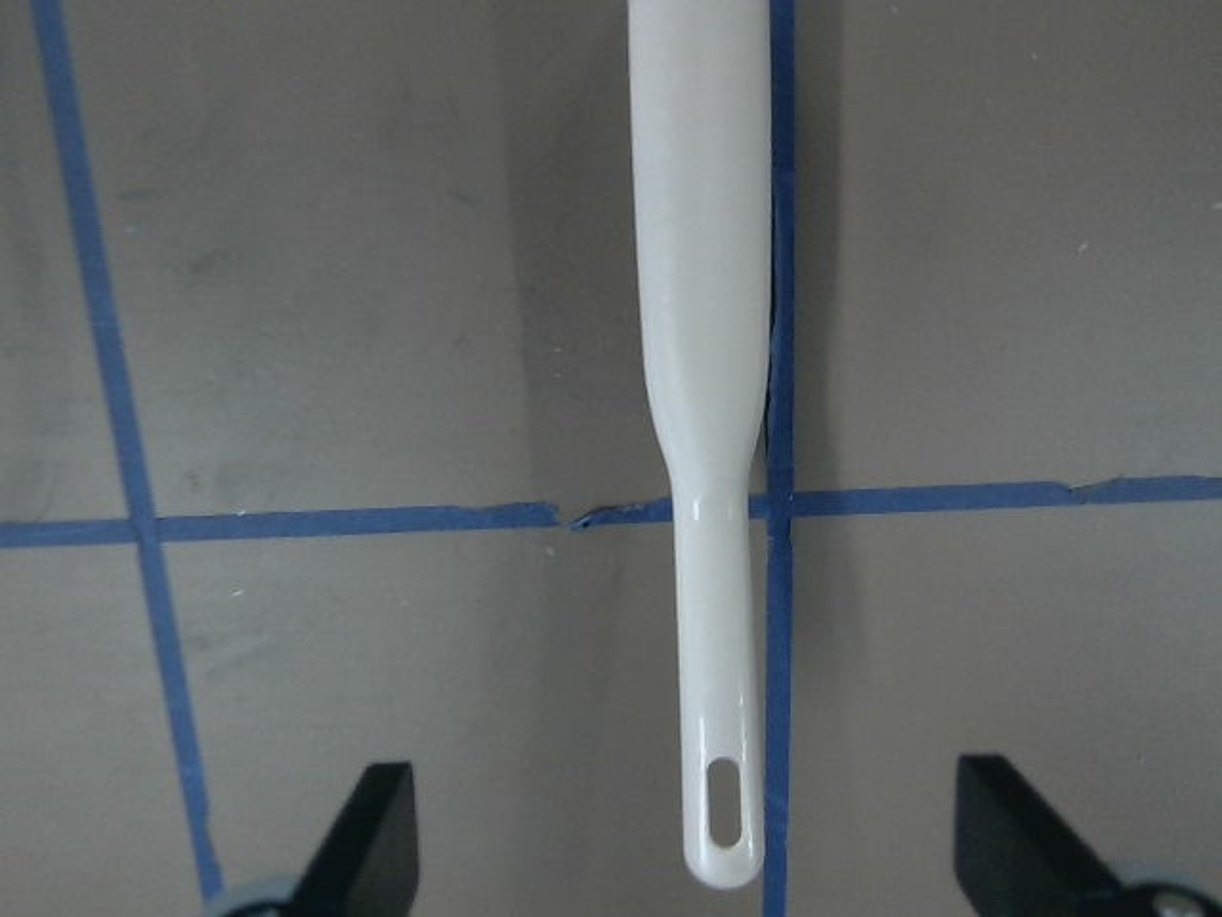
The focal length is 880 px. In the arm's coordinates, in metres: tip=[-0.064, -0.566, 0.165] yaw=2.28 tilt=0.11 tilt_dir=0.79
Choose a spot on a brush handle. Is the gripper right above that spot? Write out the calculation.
Brush handle: at (701, 157)
Going straight down, the gripper lands at: (643, 518)
Gap right in the picture: about 0.014 m
Gap up in the picture: about 0.122 m
Picture right, in the arm's axes = (cos(yaw), sin(yaw)) = (cos(2.28), sin(2.28)) = (-0.651, 0.759)
Picture up, in the arm's axes = (-sin(yaw), cos(yaw)) = (-0.759, -0.651)
Move = gap right * picture right + gap up * picture up = 0.014 * (-0.651, 0.759) + 0.122 * (-0.759, -0.651) = (-0.102, -0.069) m
Goal = tip + move = (-0.064, -0.566) + (-0.102, -0.069) = (-0.166, -0.635) m
Distance to move = sqrt((-0.102)^2 + (-0.069)^2) = 0.123 m
Lined up (within 0.02 m)? 0.123 >= 0.02, so no
